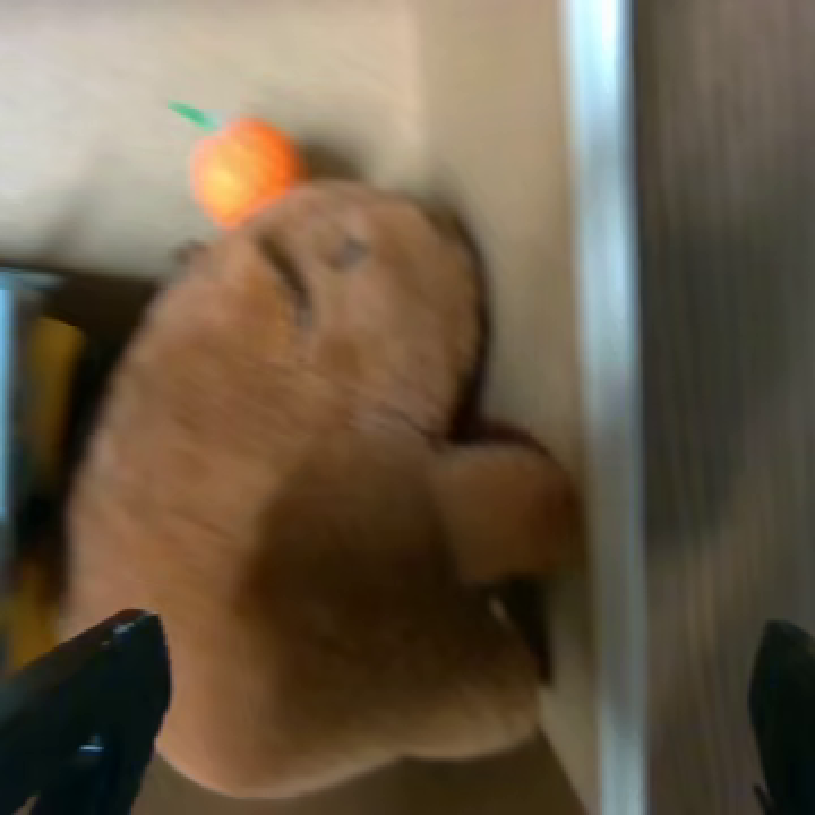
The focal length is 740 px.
Prompt: Is the brown plush left or right of the gripper, and by how much?
A) left by 27 mm B) right by 27 mm
Response: A)

Prompt: In the wrist cam, what up/down offset separates the end effector's pointing axis from the brown plush? In mm, please.
Response: Up by 4 mm.

Prompt: Estimate depth: the brown plush.
A) 121 mm B) 58 mm
Response: A)

